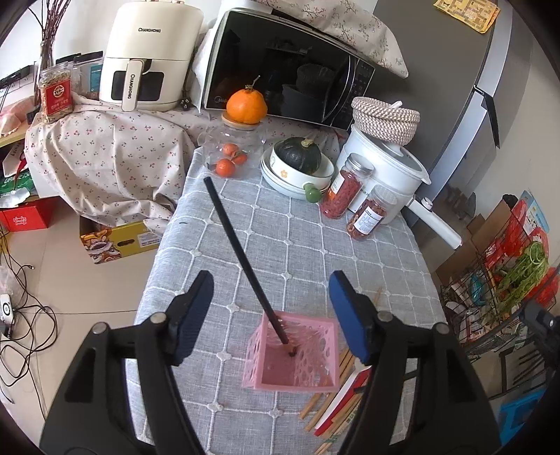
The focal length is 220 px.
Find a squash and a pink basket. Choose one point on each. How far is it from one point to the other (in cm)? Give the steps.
Squash: pixel (300, 154), depth ~ 43.3 cm
Pink basket: pixel (312, 370), depth ~ 18.4 cm
Offset in the image plane ~ 29.7 cm
Depth offset = 43.3 - 18.4 = 24.9 cm
Total distance = sqrt(offset in the image plane**2 + depth offset**2) = sqrt(29.7**2 + 24.9**2) = 38.8 cm
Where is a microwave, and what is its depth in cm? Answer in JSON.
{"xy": [310, 79], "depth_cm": 45.4}
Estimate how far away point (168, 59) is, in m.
0.342
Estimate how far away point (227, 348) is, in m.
0.227
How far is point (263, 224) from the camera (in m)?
0.392
